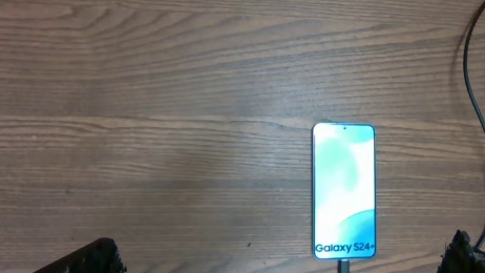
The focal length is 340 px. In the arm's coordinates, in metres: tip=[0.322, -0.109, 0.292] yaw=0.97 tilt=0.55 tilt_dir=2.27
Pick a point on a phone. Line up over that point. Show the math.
Phone: pixel (343, 141)
Where the gripper would land: (244, 185)
Error right in the image ≈ 0.115 m
Error up in the image ≈ 0.052 m
Image right, in the arm's axes = (cos(yaw), sin(yaw)) = (cos(0.97), sin(0.97)) = (0.565, 0.825)
Image up, in the arm's axes = (-sin(yaw), cos(yaw)) = (-0.825, 0.565)
Move = error right × image right + error up × image up = 0.115 × (0.565, 0.825) + 0.052 × (-0.825, 0.565) = (0.022, 0.124) m
New position = tip + move = (0.322, -0.109) + (0.022, 0.124) = (0.344, 0.015) m
Length of the move = √(0.022² + 0.124²) = 0.126 m
Lined up before moving (within 0.02 m)? 0.126 ≥ 0.02, so no
